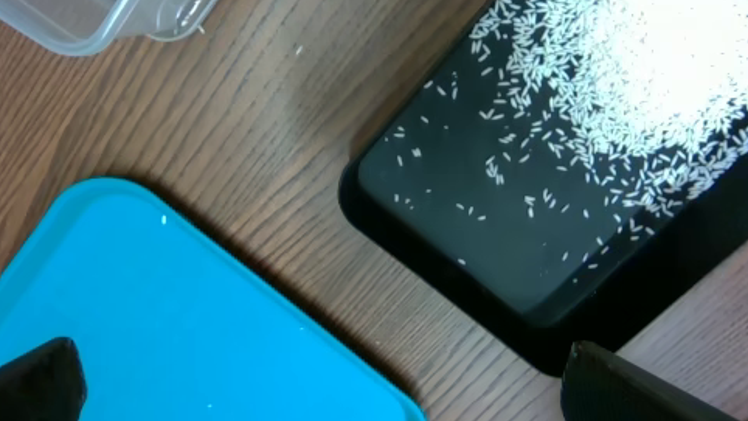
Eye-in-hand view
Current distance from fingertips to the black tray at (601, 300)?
28.3 centimetres
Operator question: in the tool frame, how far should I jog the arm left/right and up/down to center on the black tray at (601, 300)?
right: 17.5 centimetres and down: 12.6 centimetres
